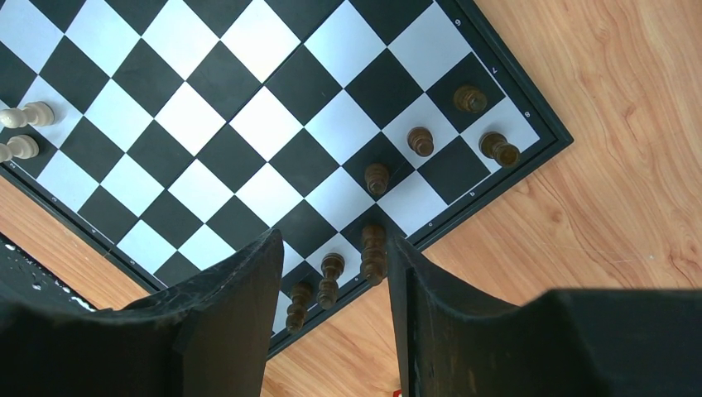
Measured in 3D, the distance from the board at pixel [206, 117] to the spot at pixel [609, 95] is 26.5cm.
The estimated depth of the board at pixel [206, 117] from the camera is 23.4cm.
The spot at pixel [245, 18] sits 21.0cm from the camera.
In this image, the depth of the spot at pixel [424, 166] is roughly 23.6cm.
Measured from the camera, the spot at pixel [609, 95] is 23.1cm away.
